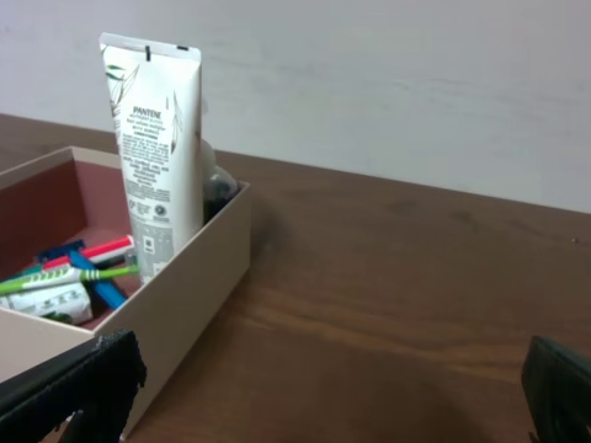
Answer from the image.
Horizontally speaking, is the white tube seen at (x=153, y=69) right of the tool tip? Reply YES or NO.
NO
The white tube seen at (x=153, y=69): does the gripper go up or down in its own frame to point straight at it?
up
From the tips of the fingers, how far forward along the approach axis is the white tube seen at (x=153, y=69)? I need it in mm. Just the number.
177
